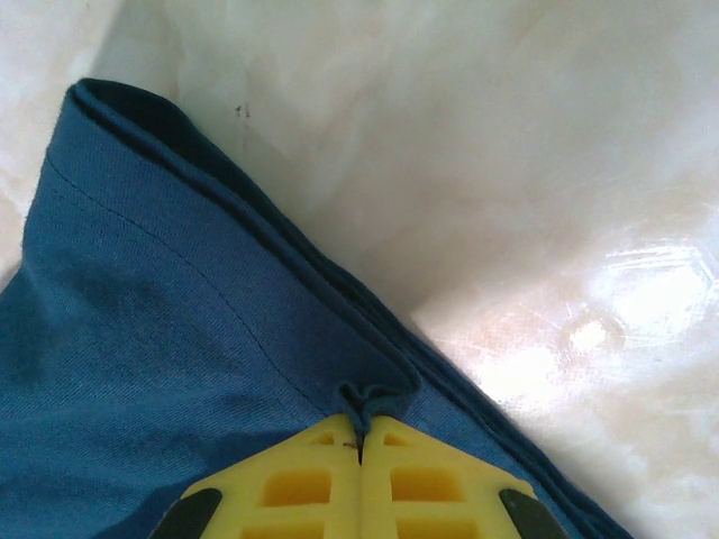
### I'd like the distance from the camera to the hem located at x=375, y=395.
about 10.7 cm

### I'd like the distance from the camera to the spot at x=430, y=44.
about 9.1 cm

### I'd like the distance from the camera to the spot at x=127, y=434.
about 13.0 cm

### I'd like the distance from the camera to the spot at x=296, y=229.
about 11.0 cm

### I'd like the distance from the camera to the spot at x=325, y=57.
about 9.6 cm

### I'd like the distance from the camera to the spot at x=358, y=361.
about 10.9 cm

